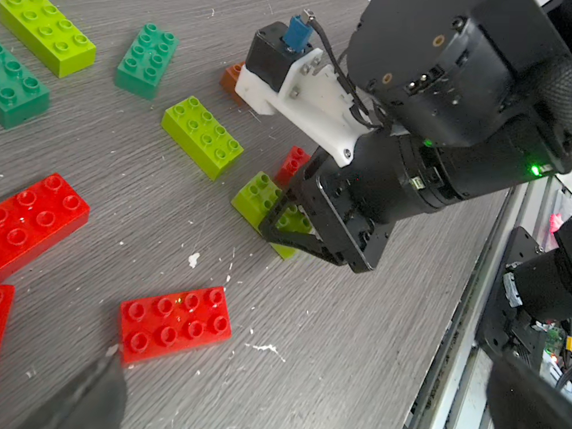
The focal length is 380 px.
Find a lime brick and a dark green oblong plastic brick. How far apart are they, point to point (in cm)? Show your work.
Lime brick: at (31, 16), depth ≈ 29.6 cm
Dark green oblong plastic brick: at (149, 55), depth ≈ 33.5 cm
Gap across the image ≈ 7.8 cm
Depth gap = 33.5 - 29.6 = 3.9 cm
Distance = sqrt(gap across the image^2 + depth gap^2) = sqrt(7.8^2 + 3.9^2) = 8.7 cm
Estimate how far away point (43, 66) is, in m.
0.298
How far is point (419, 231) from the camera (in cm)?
42.7
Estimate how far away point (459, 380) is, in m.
0.348
